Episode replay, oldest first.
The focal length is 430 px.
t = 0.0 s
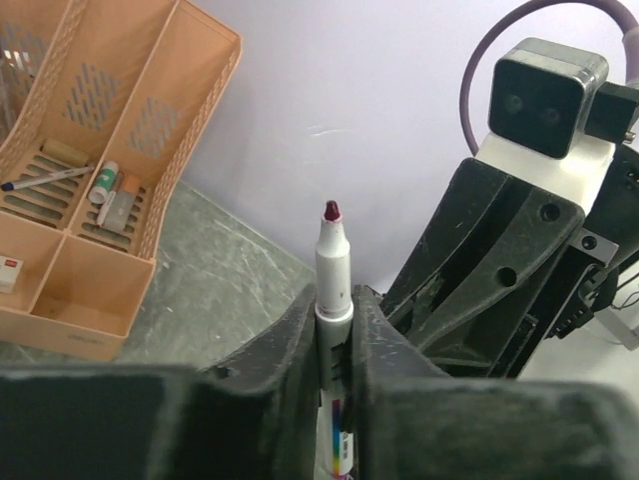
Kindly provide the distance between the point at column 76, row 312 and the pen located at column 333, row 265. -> approximately 45.6cm
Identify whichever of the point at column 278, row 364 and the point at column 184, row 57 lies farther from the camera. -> the point at column 184, row 57
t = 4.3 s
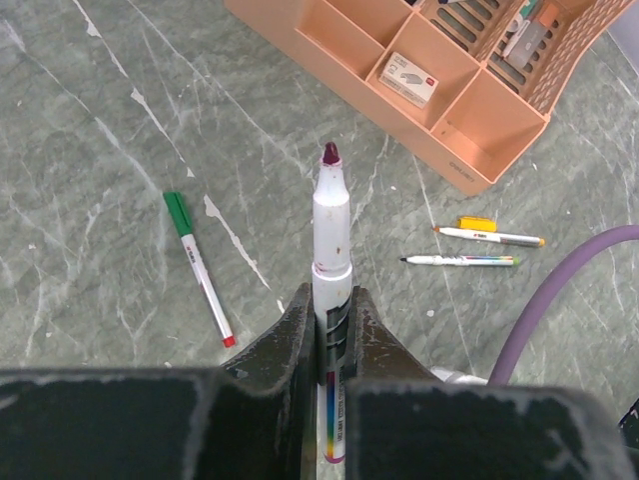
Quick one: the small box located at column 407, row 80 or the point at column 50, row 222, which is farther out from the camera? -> the small box located at column 407, row 80
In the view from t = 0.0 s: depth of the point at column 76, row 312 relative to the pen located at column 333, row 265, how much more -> approximately 37.2cm
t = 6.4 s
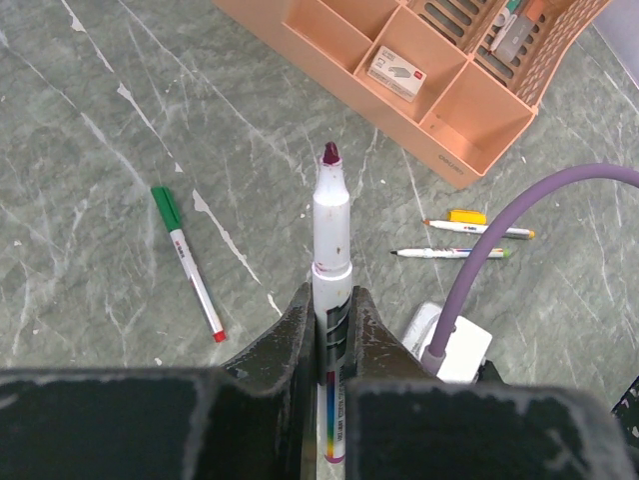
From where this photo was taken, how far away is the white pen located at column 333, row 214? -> approximately 9.2cm
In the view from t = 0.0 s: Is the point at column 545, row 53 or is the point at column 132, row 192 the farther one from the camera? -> the point at column 132, row 192
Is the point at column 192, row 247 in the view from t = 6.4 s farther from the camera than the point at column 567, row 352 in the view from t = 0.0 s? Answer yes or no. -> no
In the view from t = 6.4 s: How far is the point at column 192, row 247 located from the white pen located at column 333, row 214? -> approximately 31.0cm
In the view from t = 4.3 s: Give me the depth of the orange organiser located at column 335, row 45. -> approximately 43.2cm
